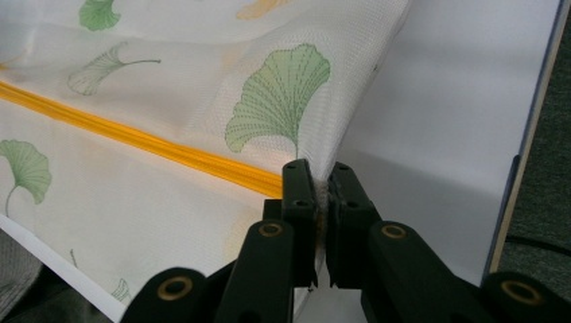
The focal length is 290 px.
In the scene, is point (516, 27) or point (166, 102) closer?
point (516, 27)

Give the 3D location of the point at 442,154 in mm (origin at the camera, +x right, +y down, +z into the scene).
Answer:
(65, -3, 120)

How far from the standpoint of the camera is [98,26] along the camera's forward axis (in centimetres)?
24.0

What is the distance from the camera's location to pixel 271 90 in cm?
12.5

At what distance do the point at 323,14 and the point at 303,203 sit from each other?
99mm

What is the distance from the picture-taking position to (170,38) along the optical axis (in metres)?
0.20

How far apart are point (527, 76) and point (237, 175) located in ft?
0.41

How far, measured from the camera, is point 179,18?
7.97 inches

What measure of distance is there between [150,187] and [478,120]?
16.2 centimetres

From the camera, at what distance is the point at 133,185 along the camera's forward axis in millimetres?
167

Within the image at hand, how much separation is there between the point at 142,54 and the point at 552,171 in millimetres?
859

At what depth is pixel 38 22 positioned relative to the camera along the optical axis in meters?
0.29

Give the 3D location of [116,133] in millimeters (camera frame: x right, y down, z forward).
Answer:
(-104, -17, 180)

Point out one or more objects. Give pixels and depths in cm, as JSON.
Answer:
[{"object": "zipper", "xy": [135, 137], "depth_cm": 17.1}, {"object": "bag", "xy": [202, 86], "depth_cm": 16.7}]

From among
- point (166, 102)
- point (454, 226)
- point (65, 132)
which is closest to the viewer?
point (454, 226)

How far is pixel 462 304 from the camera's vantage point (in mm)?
47

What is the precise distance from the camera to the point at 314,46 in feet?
0.39

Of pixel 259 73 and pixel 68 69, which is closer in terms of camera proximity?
pixel 259 73
